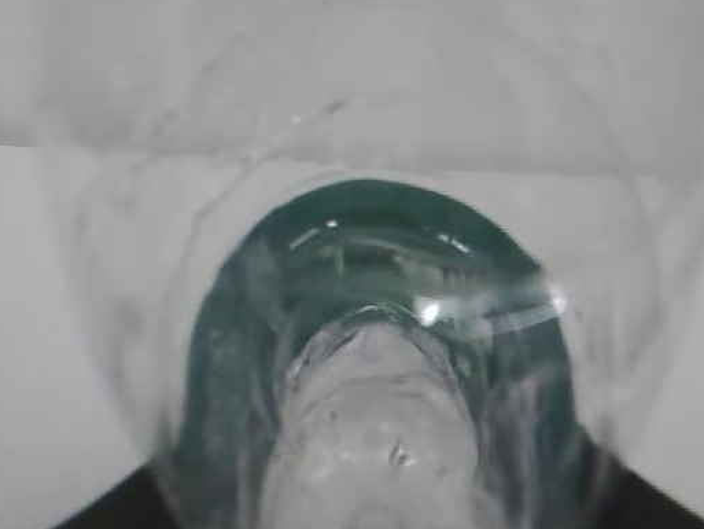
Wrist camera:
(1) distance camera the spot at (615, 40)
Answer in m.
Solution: Depth: 0.413 m.
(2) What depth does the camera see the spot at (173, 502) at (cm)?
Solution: Roughly 7.8 cm.
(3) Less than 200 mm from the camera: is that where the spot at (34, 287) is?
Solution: Nope
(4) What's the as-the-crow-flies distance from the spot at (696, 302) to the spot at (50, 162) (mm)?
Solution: approx 434 mm
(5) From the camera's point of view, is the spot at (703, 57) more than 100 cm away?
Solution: Nope
